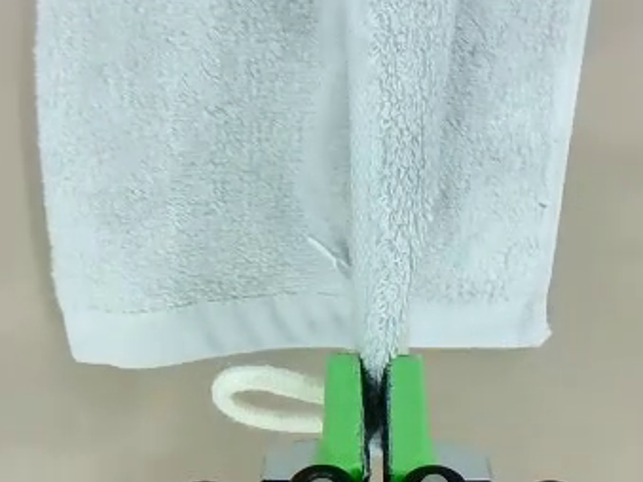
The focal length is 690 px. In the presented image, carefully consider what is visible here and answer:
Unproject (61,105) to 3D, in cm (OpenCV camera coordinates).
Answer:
(-8.3, -4.3, 20.7)

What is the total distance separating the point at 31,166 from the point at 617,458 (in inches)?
10.45

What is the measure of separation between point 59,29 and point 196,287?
96 mm

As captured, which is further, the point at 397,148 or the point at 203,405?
the point at 203,405

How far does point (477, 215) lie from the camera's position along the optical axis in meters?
0.235

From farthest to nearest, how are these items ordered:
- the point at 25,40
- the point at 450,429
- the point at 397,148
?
the point at 450,429, the point at 25,40, the point at 397,148

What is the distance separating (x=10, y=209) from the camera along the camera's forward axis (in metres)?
0.215

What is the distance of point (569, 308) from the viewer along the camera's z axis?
0.252m

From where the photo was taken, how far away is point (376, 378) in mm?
142

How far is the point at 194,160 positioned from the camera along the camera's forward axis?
0.218m

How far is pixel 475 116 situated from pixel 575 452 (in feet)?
0.499

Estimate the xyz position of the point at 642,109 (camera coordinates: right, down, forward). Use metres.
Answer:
(0.118, -0.048, 0.232)

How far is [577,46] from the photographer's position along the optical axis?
0.222m

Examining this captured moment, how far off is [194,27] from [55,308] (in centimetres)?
10.6

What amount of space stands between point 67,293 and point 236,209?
6.5 cm

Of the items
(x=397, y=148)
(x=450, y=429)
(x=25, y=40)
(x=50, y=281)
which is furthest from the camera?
(x=450, y=429)

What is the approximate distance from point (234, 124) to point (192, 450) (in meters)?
0.122

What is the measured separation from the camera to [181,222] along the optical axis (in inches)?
8.79

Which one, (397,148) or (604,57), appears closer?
(397,148)

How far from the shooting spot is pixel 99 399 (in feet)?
0.781

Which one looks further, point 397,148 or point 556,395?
point 556,395

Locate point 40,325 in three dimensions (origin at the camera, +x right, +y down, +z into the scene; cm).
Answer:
(-9.9, 3.0, 22.8)

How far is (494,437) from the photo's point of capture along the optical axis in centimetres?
26.4
